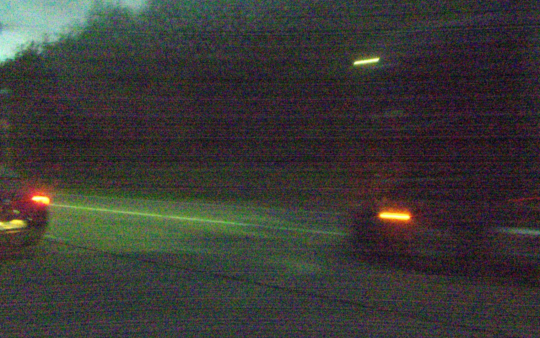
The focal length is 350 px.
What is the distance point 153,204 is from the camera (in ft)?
48.3

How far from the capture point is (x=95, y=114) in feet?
130

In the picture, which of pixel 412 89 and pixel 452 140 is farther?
pixel 412 89

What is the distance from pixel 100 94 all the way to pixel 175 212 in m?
36.8

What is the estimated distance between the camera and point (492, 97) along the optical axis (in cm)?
476

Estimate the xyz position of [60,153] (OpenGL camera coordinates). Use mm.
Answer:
(-23453, 1602, -37971)

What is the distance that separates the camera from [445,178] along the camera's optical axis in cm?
505

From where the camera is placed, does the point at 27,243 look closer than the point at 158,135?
Yes

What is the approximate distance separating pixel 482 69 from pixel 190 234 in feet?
21.0

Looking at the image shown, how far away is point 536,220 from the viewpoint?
450 cm

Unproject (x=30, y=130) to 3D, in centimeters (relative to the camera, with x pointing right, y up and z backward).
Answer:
(-2756, 420, -3888)

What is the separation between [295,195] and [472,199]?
9421 millimetres

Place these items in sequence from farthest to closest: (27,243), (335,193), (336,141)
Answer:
(336,141) → (335,193) → (27,243)

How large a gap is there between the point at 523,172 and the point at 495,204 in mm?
502

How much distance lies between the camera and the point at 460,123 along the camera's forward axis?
502 centimetres

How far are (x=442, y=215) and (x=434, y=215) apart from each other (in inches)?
4.6

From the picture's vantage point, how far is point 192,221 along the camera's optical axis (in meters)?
10.0

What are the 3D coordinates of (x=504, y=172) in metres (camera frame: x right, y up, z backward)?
(3.07, -0.04, -4.70)

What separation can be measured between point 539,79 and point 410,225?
7.96ft

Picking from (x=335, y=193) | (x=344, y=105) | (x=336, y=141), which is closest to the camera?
(x=335, y=193)

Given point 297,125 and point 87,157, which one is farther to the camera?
point 87,157

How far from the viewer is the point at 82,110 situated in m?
38.8

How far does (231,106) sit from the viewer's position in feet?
89.8
